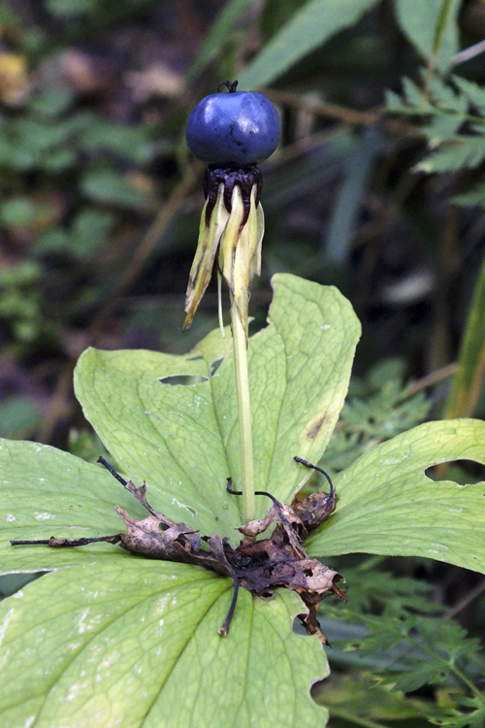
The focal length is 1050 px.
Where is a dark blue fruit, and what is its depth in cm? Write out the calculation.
Location: (233, 128)
Opposite edges: (186, 134), (278, 122)
Size in the image = sqrt((278 - 186)**2 + (134 - 122)**2) = 93 px
Physical size ~ 1.2 cm
Depth = focal length * physical size / size in the image = 1050 * 1.2 / 93 = 13.5 cm
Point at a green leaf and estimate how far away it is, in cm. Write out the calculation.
Location: (209, 407)
Opposite edges: (115, 459), (356, 341)
Size in the image = sqrt((356 - 115)**2 + (459 - 341)**2) = 268 px
Physical size ~ 4.3 cm
Depth = focal length * physical size / size in the image = 1050 * 4.3 / 268 = 16.8 cm
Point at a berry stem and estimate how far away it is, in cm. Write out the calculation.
Location: (242, 413)
Opposite edges: (231, 296), (248, 521)
Size in the image = sqrt((248 - 231)**2 + (521 - 296)**2) = 226 px
Physical size ~ 3.2 cm
Depth = focal length * physical size / size in the image = 1050 * 3.2 / 226 = 14.9 cm
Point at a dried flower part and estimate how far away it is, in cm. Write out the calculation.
Location: (228, 237)
Opposite edges: (185, 328), (242, 169)
Size in the image = sqrt((242 - 185)**2 + (328 - 169)**2) = 169 px
Physical size ~ 2.3 cm
Depth = focal length * physical size / size in the image = 1050 * 2.3 / 169 = 14.3 cm
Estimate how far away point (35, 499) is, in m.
0.16
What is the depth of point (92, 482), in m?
0.16
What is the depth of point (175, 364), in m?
0.19
